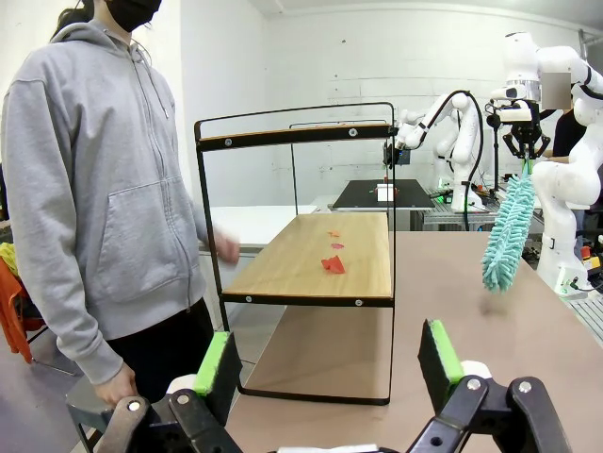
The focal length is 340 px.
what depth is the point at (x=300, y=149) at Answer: 356.6 centimetres
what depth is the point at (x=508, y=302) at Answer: 60.5 centimetres
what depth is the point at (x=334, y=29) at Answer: 316.2 centimetres
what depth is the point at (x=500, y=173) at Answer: 308.6 centimetres
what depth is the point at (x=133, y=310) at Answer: 55.6 centimetres
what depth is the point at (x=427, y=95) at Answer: 324.1 centimetres
